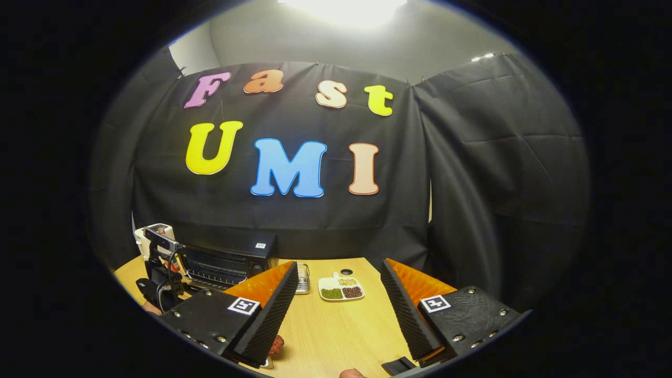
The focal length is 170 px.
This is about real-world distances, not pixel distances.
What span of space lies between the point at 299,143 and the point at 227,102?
505 millimetres

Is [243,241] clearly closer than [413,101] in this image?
Yes

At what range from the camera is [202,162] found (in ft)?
1.96

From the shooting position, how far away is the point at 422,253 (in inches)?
31.62

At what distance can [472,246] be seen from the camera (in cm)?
54.9

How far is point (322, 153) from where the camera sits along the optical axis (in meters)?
0.75

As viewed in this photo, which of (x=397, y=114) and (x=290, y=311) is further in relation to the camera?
(x=397, y=114)

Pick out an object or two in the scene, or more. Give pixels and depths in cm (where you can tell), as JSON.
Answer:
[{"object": "oven", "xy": [231, 257], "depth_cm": 35.6}, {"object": "food", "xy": [276, 345]}]

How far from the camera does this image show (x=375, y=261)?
80.1 cm

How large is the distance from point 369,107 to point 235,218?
3.093ft

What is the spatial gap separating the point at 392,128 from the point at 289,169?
61.0 cm

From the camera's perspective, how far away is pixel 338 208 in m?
0.77

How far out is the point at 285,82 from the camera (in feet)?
2.31

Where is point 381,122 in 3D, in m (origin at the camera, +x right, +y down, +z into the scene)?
(0.243, -0.438, 0.830)

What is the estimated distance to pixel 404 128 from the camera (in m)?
0.86

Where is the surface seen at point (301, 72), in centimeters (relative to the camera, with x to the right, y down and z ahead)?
(-21.5, -80.6, 73.7)

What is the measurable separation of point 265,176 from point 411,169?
72.5cm

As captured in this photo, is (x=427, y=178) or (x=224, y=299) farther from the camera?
(x=427, y=178)
